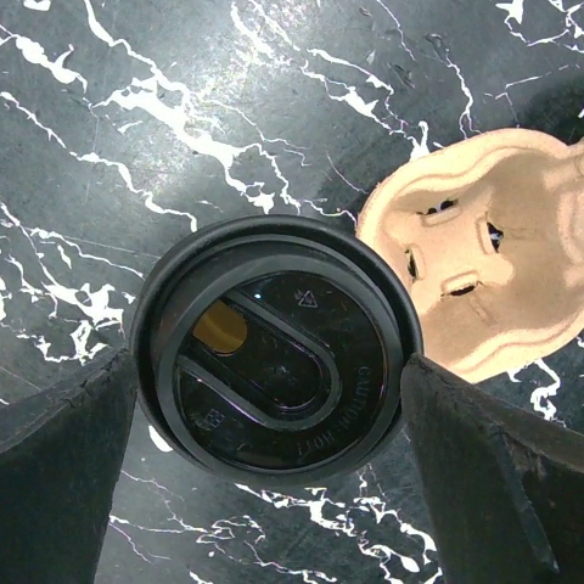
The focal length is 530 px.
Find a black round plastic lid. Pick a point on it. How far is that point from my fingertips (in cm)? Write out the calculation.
Where the fingertips would meet: pixel (266, 360), depth ≈ 14.9 cm
Black round plastic lid: pixel (275, 331), depth ≈ 14.7 cm
Forward = object depth - fingertip depth = 14.7 - 14.9 = -0.2 cm
Right of the fingertips ≈ 0.2 cm
Down from the fingertips ≈ -0.8 cm
Total distance = √(forward² + right² + down²) = √((-0.2)² + 0.2² + (-0.8)²) = 0.8 cm
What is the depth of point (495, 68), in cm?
25.5
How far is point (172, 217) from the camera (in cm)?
25.8
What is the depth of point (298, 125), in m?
0.253
